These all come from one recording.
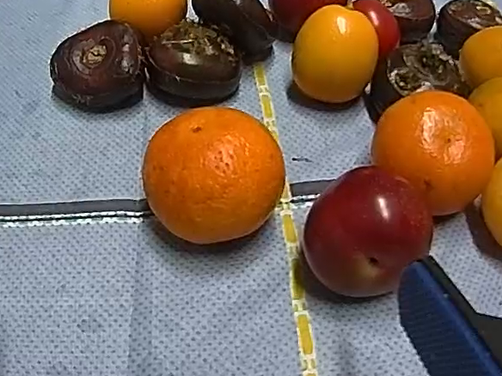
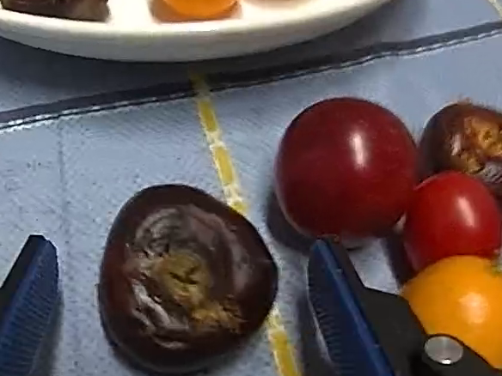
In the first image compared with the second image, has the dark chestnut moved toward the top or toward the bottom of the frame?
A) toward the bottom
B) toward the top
B

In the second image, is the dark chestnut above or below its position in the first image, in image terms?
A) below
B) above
A

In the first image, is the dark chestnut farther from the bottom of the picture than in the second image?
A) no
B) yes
B

